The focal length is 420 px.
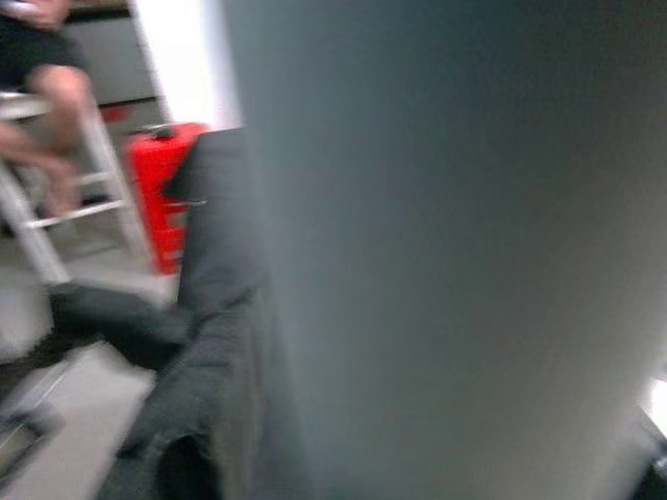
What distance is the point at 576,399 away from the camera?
6.3 centimetres

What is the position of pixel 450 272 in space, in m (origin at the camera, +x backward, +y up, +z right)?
(-0.054, -0.003, 0.015)

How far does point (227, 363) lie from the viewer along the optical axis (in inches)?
2.87

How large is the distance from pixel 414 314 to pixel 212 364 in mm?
37

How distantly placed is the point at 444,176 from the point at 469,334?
2.3 centimetres

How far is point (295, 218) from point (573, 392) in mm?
48

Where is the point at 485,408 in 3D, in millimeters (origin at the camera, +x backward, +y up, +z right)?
(-60, -23, 21)

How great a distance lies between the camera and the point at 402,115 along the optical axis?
0.046 meters

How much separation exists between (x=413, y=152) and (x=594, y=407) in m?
0.047

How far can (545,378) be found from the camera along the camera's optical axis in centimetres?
6.1

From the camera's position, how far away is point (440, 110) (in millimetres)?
46

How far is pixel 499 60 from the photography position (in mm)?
42

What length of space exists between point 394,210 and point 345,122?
0.040 feet

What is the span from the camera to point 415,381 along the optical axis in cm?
6.3

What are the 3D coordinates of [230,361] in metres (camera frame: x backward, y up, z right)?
(-0.074, -0.020, -0.018)

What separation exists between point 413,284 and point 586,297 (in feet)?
0.073

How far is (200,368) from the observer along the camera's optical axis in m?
0.071

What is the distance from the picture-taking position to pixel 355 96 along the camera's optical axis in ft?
0.154
